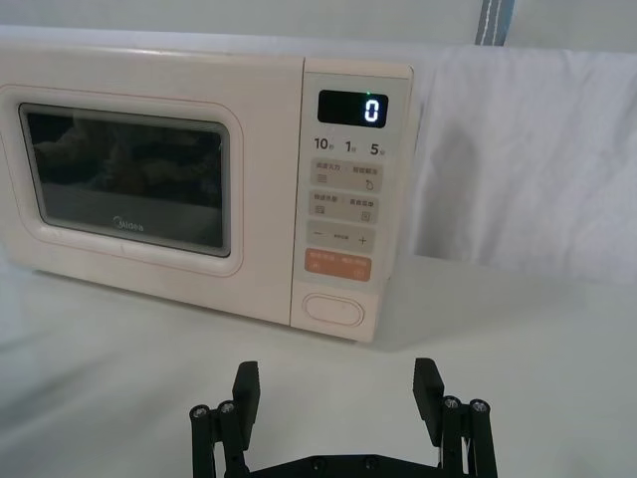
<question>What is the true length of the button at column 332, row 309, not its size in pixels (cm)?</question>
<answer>5.7 centimeters</answer>
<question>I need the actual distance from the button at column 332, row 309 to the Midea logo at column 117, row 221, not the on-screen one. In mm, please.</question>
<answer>235 millimeters</answer>
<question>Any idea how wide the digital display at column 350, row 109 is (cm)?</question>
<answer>2.4 centimeters</answer>
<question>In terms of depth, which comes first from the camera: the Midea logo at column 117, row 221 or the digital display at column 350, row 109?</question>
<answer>The digital display</answer>
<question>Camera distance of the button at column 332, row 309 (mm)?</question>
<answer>362 millimeters</answer>
